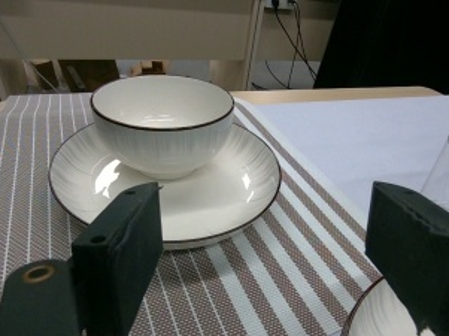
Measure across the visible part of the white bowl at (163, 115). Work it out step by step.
True span: about 10.0 cm
Opposite edges: (96, 126), (230, 126)
Span in the image = 230 - 96 = 134 px
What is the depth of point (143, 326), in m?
0.187
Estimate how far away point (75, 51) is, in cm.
144.9
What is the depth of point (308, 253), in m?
0.248
